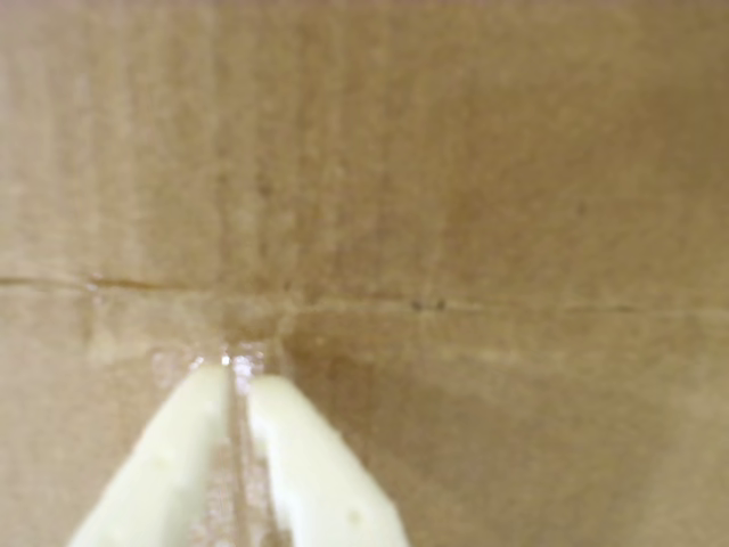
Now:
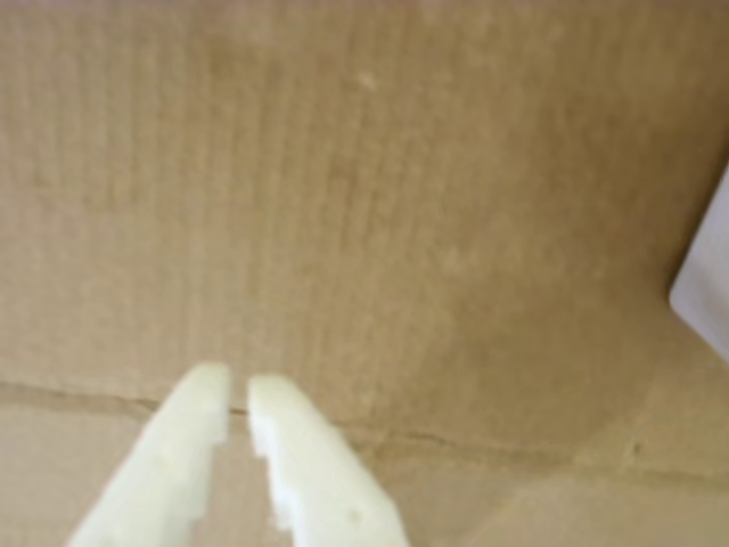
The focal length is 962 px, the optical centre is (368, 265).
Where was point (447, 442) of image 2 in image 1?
[432, 309]
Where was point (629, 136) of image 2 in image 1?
out of view
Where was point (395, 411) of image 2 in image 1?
[312, 246]
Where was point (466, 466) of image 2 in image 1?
[482, 361]
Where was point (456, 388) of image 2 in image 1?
[425, 176]
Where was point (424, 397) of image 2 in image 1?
[363, 205]
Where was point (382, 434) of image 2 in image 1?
[296, 302]
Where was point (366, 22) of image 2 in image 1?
out of view
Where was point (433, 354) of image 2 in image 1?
[361, 98]
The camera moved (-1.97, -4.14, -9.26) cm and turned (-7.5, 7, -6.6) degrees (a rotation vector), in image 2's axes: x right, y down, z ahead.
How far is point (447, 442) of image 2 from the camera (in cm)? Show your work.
Same point in image 1: (432, 309)
Lens distortion: small
With the camera's turn undone = (432, 309) rotated by (7.5, -7, 6.6) degrees = (316, 183)
Parallax in y = 183 - 442 = -259 px
Pixels from centre = 183 - 265 = -82 px
Depth = (focal length · move down - pixels from centre · move ahead) / parallax = (962 · (-4.14) - (-82) · (-9.26)) / (-259) = (-3982.68 - 759.32) / (-259) = -4742 / (-259) = 18.3 cm
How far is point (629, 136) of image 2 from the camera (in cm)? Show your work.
Same point in image 1: out of view, so can't triangulate
Depth by eye ≈ 15.3 cm
